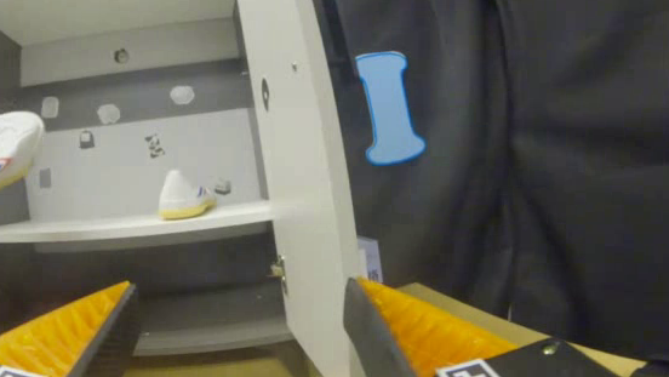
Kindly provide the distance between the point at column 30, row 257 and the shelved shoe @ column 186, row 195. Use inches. ~17.6 inches
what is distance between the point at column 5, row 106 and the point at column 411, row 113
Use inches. I'd say 37.3 inches.
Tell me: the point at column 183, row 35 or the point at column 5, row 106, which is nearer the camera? Going with the point at column 5, row 106.
